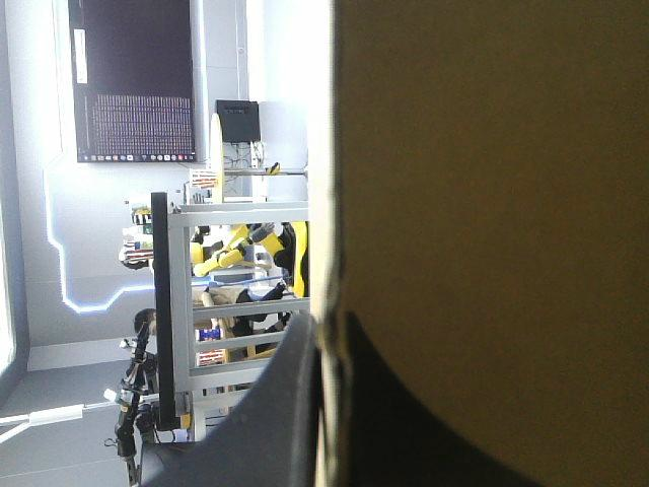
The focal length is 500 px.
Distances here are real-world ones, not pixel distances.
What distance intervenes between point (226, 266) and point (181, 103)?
3.088 metres

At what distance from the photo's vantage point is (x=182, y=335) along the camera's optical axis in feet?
5.812

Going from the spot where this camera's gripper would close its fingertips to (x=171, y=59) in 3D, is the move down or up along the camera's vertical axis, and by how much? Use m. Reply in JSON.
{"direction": "up", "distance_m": 1.866}

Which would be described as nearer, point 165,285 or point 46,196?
point 165,285

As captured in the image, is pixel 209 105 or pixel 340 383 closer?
pixel 340 383

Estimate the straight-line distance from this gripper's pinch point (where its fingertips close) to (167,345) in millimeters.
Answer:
1732

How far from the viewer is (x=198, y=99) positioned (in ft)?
19.422

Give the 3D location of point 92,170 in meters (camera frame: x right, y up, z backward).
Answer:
(-2.595, 0.541, -5.754)

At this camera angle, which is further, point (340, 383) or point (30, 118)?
point (30, 118)

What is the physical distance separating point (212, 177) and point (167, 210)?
1841 millimetres

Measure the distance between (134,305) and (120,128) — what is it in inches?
83.11

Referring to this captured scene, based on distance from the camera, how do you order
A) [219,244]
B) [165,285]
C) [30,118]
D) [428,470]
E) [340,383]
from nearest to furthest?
[428,470] → [340,383] → [165,285] → [219,244] → [30,118]

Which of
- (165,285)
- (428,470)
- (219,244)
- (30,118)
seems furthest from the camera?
(30,118)

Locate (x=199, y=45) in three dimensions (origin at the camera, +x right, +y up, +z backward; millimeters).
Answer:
(-1406, 2009, -5842)

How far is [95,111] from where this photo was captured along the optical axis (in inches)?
224.38

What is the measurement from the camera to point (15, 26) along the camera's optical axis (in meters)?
5.435

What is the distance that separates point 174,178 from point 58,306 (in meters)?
1.993

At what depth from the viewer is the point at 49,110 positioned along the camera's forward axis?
558.1 centimetres

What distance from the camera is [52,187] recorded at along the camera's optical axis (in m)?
5.689

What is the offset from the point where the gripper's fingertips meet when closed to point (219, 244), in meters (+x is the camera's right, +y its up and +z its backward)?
(-0.726, -0.152, -3.468)

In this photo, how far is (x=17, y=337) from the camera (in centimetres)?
554.0

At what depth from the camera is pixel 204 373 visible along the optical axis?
6.052 ft

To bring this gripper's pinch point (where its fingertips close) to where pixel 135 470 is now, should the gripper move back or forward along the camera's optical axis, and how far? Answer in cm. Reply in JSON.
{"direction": "forward", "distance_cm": 179.9}

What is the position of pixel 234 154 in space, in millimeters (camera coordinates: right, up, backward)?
(-1022, 758, -5959)

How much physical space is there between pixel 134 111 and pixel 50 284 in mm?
2212

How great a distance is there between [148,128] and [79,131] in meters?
0.732

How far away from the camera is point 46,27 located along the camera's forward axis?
550.6cm
